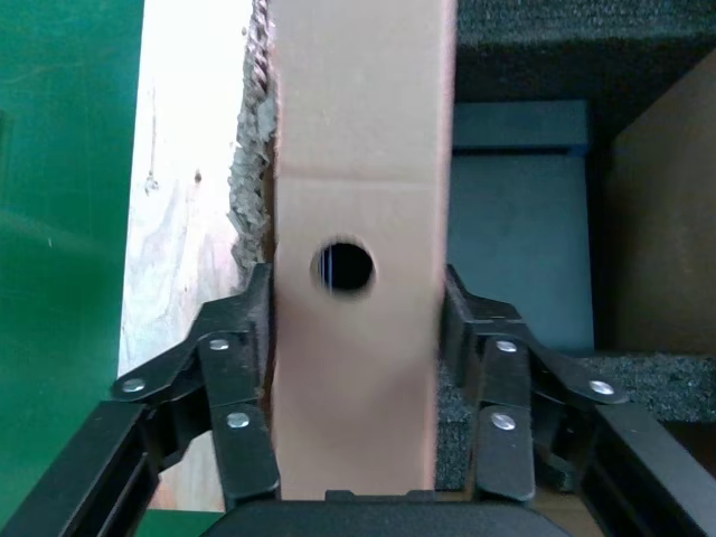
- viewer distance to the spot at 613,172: 0.482 m
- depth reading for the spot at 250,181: 0.204 m
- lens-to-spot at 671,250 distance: 0.393 m
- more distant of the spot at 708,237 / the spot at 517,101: the spot at 517,101
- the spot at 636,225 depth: 0.442 m
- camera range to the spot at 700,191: 0.362 m
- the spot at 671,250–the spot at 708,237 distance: 0.041 m
